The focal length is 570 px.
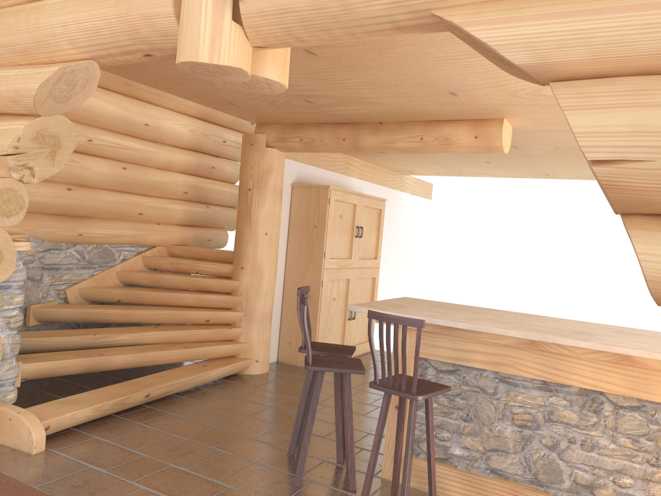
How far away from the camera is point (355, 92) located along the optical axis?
502cm

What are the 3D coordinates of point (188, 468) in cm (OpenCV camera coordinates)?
(-103, 159, 414)

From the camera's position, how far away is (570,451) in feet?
12.1

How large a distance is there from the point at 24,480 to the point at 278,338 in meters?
4.22

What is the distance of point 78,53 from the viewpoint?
3.65m

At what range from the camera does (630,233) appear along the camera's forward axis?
210 cm

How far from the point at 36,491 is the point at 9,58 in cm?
290

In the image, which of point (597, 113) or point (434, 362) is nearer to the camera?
point (597, 113)

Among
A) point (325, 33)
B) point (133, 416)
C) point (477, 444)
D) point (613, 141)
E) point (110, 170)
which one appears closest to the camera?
point (613, 141)

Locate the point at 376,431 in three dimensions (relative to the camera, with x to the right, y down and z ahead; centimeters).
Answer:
(29, 117, 366)

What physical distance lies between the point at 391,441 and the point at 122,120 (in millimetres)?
4682

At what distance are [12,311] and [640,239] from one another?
442 centimetres

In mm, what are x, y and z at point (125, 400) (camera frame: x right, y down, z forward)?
(-1805, 1339, 5042)

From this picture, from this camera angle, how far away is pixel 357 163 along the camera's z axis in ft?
30.5

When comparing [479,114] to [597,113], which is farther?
[479,114]

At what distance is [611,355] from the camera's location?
3.50 meters

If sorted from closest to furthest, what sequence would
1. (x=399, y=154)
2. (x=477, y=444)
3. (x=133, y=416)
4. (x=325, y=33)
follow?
(x=325, y=33) → (x=477, y=444) → (x=133, y=416) → (x=399, y=154)

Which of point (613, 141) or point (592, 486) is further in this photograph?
point (592, 486)

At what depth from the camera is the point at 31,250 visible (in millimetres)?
5871

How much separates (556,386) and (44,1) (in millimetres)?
4192

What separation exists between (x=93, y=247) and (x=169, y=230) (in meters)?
1.08

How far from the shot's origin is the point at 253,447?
464cm

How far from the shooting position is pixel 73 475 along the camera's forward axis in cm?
388
